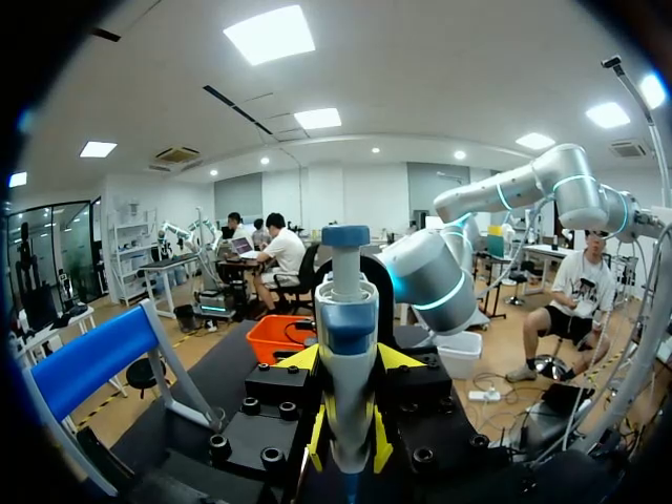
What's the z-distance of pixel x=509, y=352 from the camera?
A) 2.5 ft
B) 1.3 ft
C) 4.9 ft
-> C
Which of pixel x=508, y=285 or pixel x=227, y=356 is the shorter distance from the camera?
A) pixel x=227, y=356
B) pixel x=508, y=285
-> A
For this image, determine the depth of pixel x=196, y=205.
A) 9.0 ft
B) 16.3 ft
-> B
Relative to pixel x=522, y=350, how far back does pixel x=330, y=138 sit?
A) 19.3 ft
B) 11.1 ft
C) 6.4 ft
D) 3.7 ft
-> C
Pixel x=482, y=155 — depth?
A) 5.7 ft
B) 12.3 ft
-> B
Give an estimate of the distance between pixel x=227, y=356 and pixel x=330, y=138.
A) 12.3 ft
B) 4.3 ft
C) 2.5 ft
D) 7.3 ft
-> A
